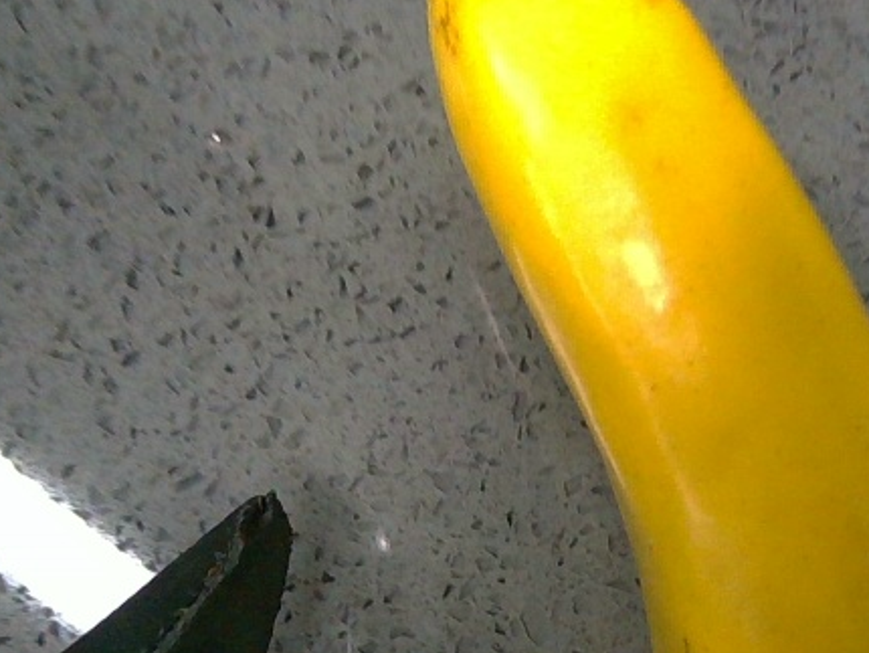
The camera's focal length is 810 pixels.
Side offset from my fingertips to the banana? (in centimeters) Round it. 1 cm right
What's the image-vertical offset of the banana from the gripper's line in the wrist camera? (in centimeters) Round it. 2 cm up
